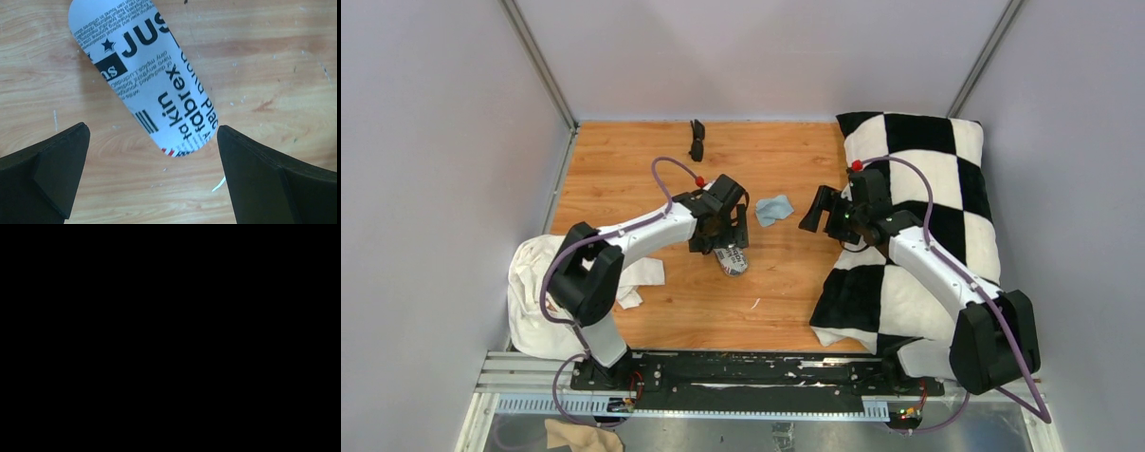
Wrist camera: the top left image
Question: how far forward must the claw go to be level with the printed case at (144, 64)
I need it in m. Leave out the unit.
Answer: 0.042

